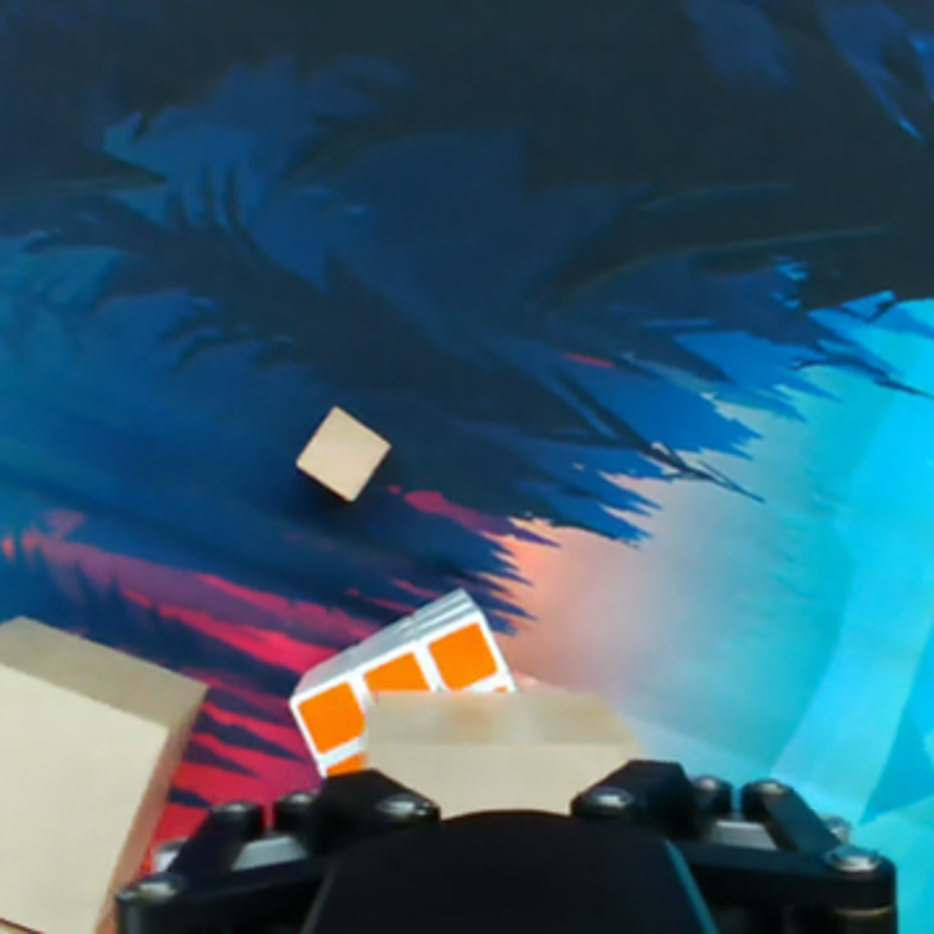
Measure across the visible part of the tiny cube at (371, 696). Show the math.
Real size ≈ 5.6 cm
Endpoints: (300, 732), (493, 636)
Size in the image = sqrt((493 - 300)^2 + (732 - 636)^2) = 216 px
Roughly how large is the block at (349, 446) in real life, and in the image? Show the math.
Real size ≈ 2.0 cm
Endpoints: (324, 483), (364, 425)
Size in the image = sqrt((364 - 324)^2 + (483 - 425)^2) = 70 px
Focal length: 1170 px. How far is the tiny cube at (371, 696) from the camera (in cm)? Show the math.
Depth = focal length * real size / size in the image = 1170 * 5.6 / 216 = 30.3 cm
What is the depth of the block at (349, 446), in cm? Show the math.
Depth = focal length * real size / size in the image = 1170 * 2.0 / 70 = 33.4 cm
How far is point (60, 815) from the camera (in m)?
0.296
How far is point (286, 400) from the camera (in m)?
0.359
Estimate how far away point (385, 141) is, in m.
0.360
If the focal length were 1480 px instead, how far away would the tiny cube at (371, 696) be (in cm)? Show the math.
Depth = focal length * real size / size in the image = 1480 * 5.6 / 216 = 38.4 cm
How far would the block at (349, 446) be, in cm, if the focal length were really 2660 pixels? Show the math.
Depth = focal length * real size / size in the image = 2660 * 2.0 / 70 = 76.0 cm
